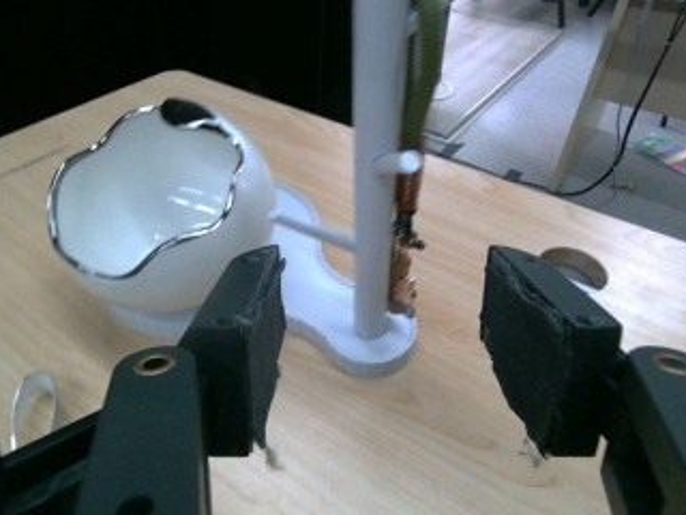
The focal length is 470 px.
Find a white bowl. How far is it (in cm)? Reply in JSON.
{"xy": [161, 196], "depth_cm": 32.8}
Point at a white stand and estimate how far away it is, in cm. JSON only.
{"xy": [339, 316], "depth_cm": 29.8}
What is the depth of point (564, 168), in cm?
149.5
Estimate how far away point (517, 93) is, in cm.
207.8
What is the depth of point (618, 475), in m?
0.066
